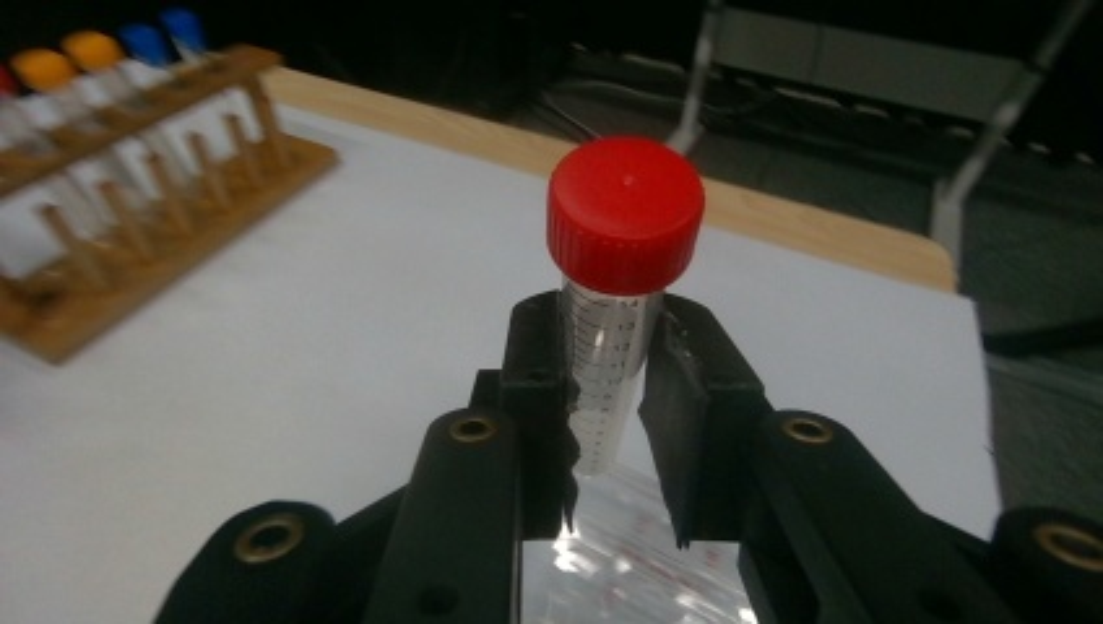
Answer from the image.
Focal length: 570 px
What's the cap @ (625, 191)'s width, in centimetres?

I'd put it at 1.6 centimetres.

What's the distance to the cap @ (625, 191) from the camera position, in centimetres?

Its depth is about 6.2 centimetres.

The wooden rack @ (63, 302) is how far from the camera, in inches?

It's about 12.7 inches away.

